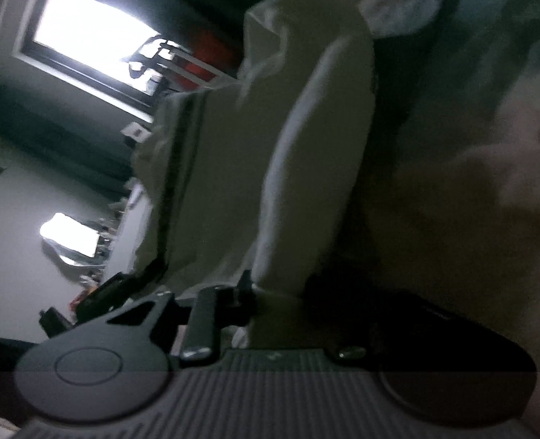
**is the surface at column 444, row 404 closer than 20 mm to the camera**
no

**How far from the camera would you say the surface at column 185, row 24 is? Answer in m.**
1.245 m

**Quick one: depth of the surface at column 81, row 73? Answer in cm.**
148.0 cm

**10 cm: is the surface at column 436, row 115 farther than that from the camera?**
yes

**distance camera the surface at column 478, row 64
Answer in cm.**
14.2 cm

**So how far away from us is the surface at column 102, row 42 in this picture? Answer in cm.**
137.3 cm

